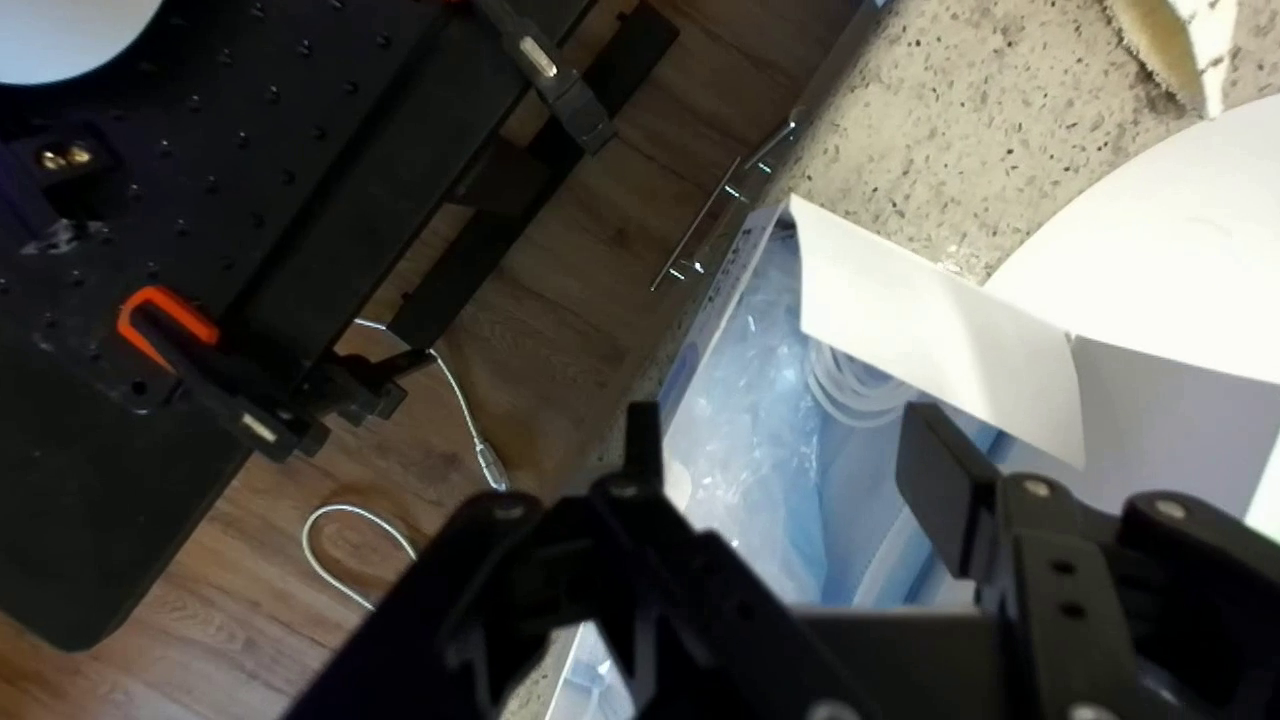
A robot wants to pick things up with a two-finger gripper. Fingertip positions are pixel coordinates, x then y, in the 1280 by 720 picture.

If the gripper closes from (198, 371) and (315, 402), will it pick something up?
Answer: No

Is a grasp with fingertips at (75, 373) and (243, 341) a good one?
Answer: No

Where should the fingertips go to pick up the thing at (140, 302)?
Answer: [[203, 417], [268, 332]]

